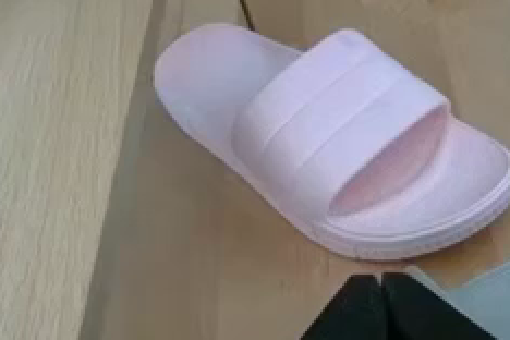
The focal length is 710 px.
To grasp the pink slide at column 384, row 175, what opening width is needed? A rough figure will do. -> 99 millimeters
